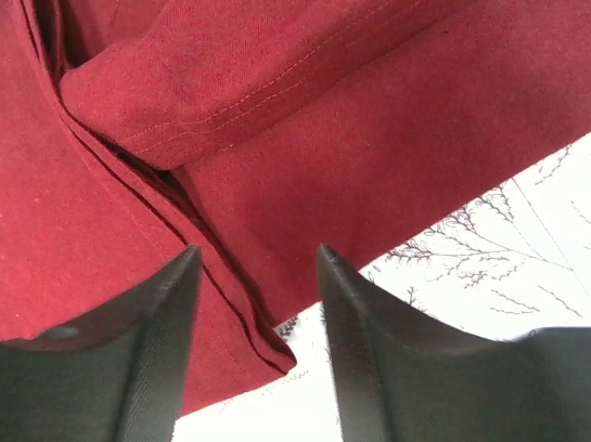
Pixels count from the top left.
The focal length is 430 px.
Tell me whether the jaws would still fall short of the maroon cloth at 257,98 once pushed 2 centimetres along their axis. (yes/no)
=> yes
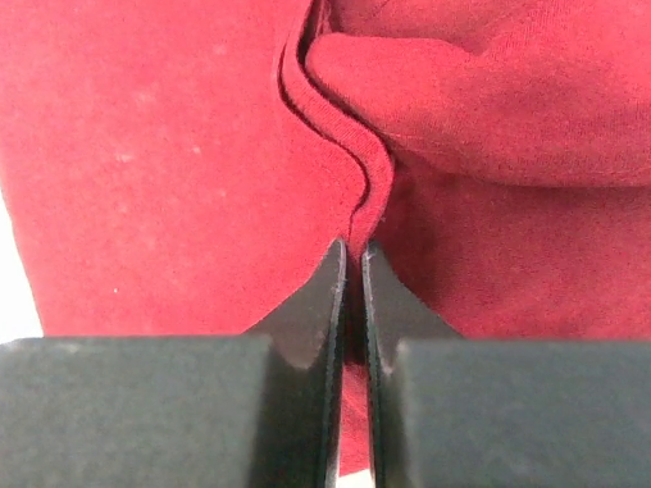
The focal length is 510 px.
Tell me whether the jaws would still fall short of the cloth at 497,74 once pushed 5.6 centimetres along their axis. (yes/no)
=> no
